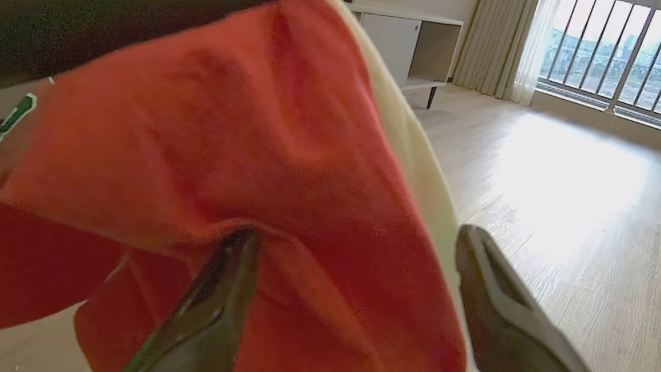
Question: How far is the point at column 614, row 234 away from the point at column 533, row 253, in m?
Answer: 0.45

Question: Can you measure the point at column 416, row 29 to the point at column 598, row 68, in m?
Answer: 1.78

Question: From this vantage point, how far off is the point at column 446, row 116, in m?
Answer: 2.56

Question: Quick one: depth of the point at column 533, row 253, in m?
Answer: 1.36

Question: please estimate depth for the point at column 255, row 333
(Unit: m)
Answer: 0.11

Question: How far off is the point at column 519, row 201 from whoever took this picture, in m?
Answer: 1.67

